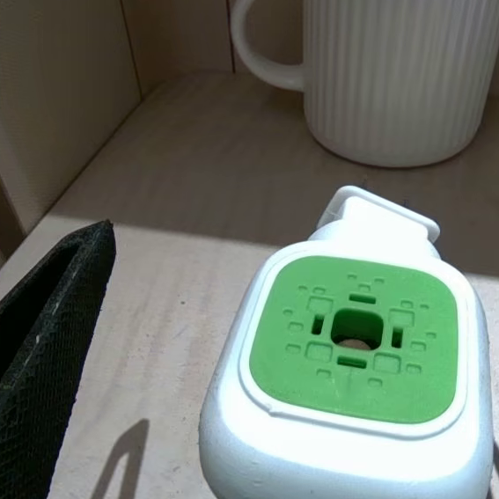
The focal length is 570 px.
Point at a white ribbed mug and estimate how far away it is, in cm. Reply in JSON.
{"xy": [406, 3], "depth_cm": 21.6}
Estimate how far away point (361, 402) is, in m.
0.090
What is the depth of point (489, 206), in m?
0.252
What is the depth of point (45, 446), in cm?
8.7
